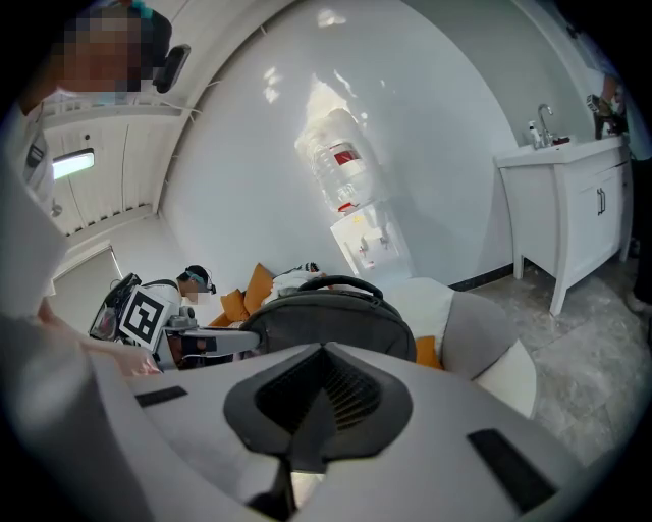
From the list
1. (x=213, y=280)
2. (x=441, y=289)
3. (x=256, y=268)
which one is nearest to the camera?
(x=441, y=289)

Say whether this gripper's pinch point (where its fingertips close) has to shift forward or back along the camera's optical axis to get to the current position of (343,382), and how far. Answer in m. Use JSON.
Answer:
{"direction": "back", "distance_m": 0.024}

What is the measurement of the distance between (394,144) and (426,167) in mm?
225

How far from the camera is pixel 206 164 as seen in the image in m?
1.176

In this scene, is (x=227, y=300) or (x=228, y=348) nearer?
(x=228, y=348)

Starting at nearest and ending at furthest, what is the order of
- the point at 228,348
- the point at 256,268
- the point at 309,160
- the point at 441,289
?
the point at 228,348 → the point at 441,289 → the point at 309,160 → the point at 256,268

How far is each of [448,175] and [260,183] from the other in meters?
1.303

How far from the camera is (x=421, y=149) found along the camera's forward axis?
0.669 metres

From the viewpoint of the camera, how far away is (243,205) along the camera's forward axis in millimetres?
1223

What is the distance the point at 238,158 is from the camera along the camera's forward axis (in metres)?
1.049

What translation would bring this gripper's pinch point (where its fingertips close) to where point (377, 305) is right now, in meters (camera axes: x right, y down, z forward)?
(0.081, 0.005, 0.105)

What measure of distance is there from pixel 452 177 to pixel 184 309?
120.4cm

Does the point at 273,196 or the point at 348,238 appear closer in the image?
the point at 348,238

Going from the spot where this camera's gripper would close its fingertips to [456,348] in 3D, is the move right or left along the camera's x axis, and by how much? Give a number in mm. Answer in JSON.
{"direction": "right", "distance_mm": 452}

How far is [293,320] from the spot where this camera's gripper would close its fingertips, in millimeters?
111

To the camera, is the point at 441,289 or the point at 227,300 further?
the point at 227,300

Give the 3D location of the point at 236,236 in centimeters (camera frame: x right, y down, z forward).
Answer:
(-89.1, -28.7, 140.0)

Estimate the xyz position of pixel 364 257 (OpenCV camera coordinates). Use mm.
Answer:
(194, -37, 768)

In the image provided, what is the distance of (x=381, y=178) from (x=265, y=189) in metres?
0.858

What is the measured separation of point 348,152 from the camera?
61.7 centimetres

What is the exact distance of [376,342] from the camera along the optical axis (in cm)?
20.0

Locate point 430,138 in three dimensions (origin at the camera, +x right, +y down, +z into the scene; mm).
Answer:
(587, -712, 620)

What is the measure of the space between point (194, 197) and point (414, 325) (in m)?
2.355

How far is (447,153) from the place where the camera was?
620 millimetres

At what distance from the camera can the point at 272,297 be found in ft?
3.580

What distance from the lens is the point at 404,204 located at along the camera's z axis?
0.835 metres

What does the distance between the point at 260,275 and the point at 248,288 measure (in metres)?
0.204
